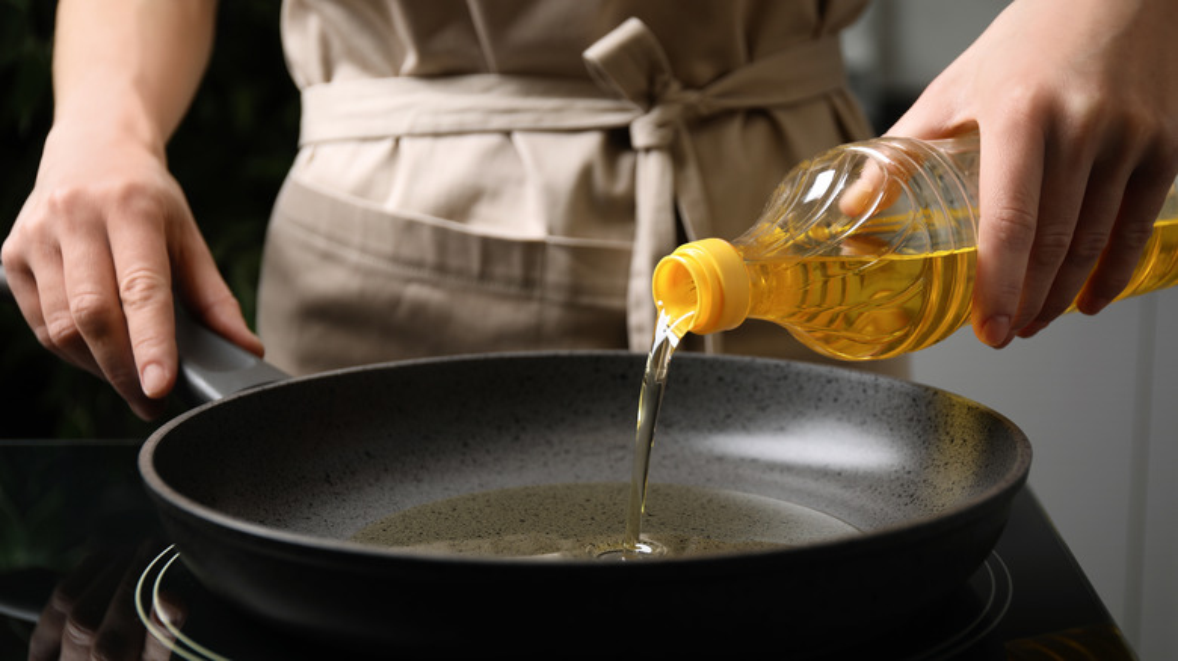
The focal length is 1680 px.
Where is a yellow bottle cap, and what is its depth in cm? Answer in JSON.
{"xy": [704, 285], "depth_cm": 57.5}
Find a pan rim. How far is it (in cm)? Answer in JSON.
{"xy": [597, 566], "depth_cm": 46.0}
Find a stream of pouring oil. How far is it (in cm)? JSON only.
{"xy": [647, 430], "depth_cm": 61.8}
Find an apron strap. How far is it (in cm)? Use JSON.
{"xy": [585, 109], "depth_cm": 77.4}
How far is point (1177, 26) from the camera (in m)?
0.59
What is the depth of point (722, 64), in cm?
78.2
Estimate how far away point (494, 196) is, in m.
0.78
